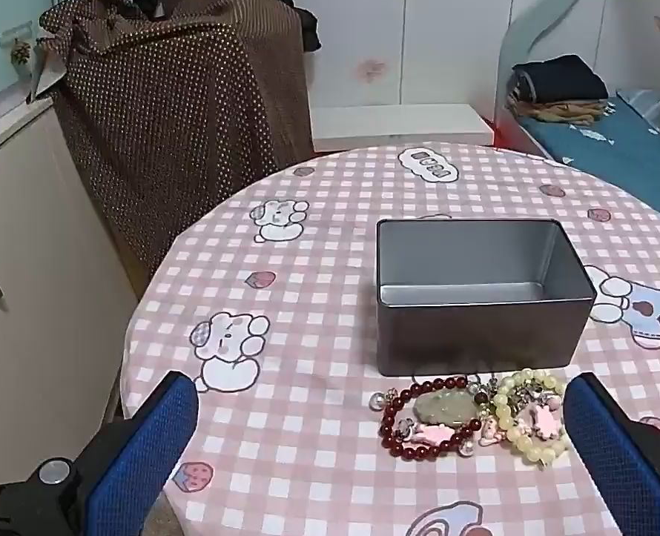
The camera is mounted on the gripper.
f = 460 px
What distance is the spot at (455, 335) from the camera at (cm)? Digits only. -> 28
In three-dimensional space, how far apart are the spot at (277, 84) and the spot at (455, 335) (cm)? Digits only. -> 88
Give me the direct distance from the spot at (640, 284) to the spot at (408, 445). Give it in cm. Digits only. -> 27
